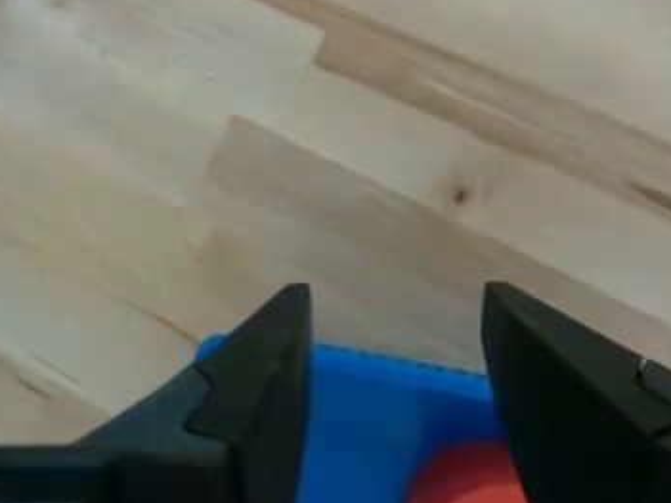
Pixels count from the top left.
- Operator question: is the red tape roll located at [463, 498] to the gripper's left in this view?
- no
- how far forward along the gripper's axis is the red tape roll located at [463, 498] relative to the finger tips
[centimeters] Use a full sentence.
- The remaining forward travel before the fingers are even with the red tape roll located at [463, 498] is 5.8 centimeters.
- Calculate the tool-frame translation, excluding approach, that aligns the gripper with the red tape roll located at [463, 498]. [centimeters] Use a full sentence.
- The sideways and vertical offset from the gripper's axis to the red tape roll located at [463, 498] is 2.5 centimeters to the right and 10.1 centimeters down.
